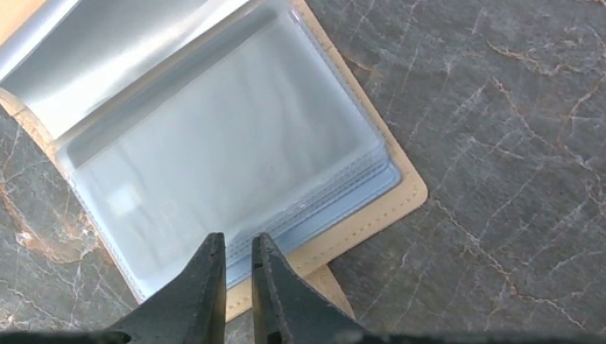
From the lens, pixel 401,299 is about 17 centimetres away.
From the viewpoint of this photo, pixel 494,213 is 17 centimetres away.
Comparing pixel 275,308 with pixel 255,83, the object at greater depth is pixel 255,83.
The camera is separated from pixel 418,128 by 17 centimetres.
